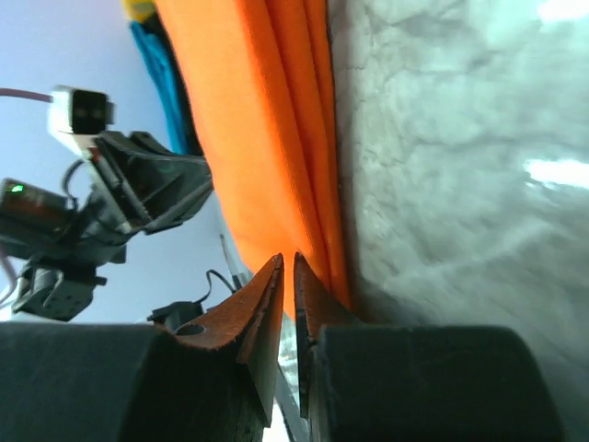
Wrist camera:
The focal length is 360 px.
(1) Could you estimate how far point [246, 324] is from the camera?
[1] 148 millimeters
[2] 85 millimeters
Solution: 2
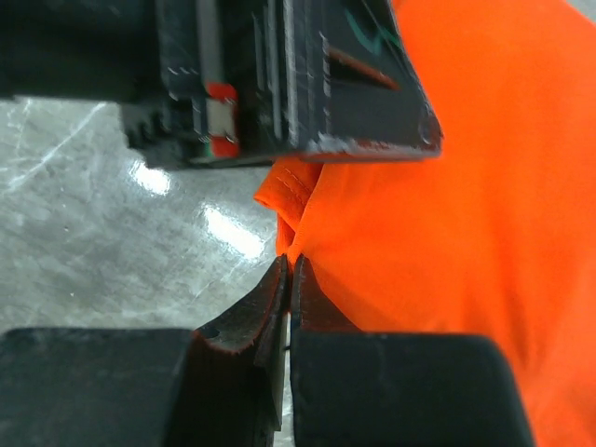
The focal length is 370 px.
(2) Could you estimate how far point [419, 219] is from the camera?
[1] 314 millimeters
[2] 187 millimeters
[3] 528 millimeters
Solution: 2
